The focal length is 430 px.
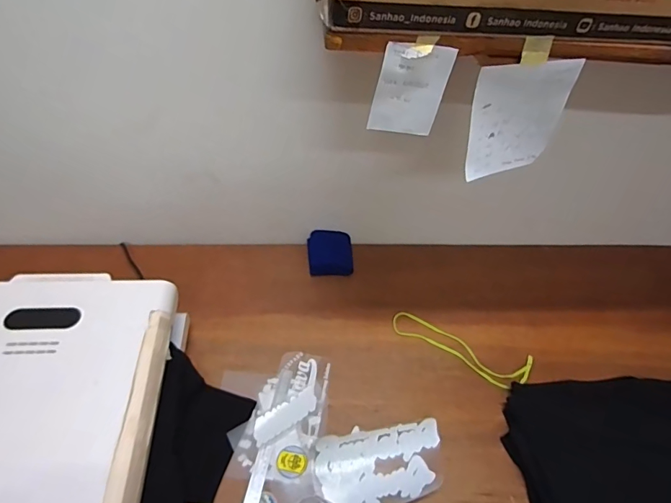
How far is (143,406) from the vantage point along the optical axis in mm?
661

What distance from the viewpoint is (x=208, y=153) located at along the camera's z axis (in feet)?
3.423

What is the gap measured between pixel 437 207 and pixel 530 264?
0.910 ft

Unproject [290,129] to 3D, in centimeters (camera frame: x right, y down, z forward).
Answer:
(-11.2, -30.4, 107.4)

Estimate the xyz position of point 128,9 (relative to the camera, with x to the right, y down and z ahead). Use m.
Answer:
(-0.396, -0.463, 0.821)

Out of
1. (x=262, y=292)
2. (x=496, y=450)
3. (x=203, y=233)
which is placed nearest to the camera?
(x=496, y=450)

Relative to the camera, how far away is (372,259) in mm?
1131

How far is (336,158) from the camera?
1.112m

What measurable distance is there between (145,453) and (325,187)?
734 millimetres

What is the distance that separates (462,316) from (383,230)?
0.314 metres

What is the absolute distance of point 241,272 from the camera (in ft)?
3.452

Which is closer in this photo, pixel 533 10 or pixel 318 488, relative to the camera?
pixel 533 10

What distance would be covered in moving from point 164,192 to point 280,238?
0.313m

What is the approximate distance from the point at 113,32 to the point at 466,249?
0.953 meters

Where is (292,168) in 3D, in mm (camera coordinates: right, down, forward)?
(-111, -215, 1112)

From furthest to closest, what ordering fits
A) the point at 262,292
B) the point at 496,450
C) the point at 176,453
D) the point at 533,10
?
the point at 262,292 > the point at 496,450 > the point at 176,453 > the point at 533,10

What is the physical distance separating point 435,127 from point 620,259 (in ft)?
2.001

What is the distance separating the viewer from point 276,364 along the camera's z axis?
0.907m

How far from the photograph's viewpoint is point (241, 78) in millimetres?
993

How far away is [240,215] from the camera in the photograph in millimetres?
1134

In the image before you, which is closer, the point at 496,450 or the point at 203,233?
the point at 496,450

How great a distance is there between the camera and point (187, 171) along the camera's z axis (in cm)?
105.6
